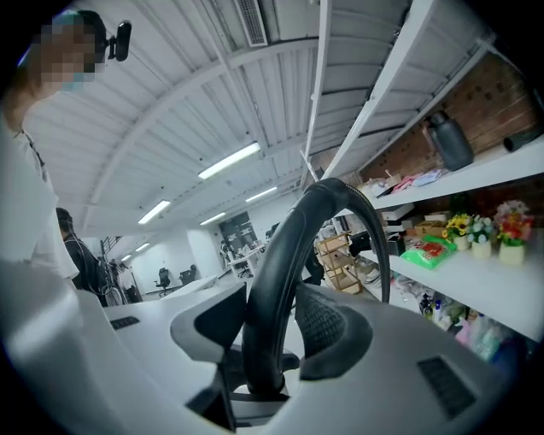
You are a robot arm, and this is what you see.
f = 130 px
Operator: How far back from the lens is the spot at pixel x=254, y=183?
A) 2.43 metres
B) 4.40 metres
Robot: B) 4.40 metres
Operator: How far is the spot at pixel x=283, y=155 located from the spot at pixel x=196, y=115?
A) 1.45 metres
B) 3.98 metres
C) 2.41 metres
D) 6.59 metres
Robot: C) 2.41 metres
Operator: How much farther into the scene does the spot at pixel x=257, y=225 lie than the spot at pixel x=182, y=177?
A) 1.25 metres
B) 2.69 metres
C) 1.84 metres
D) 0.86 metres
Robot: B) 2.69 metres
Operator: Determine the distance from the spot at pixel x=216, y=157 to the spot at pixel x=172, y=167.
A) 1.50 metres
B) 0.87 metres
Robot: B) 0.87 metres
